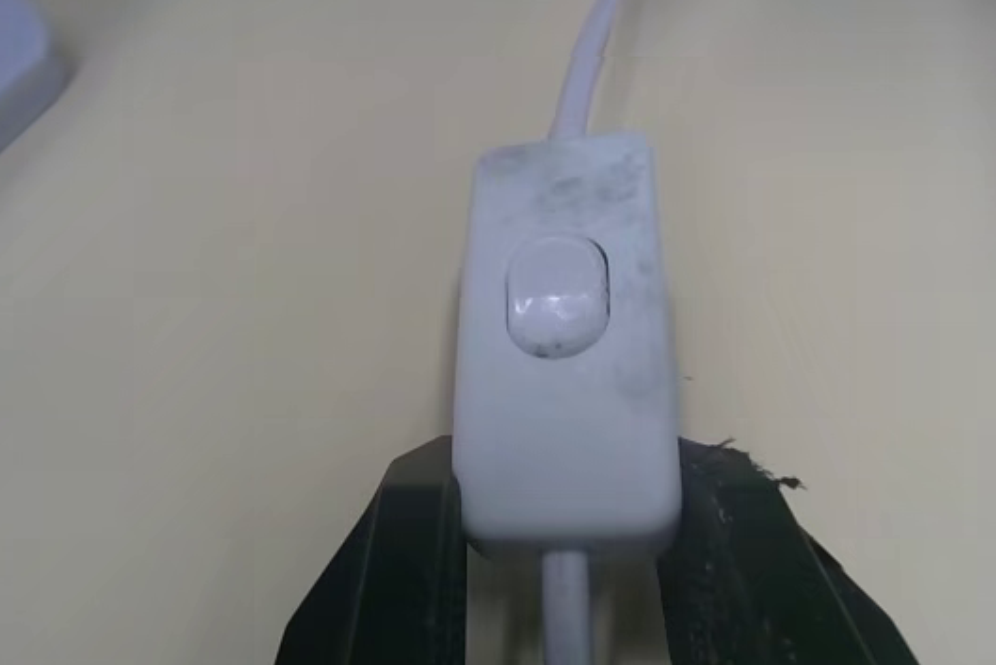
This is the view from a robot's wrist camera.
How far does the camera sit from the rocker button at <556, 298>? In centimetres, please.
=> 8.4 centimetres
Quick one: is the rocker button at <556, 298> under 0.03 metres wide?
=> yes
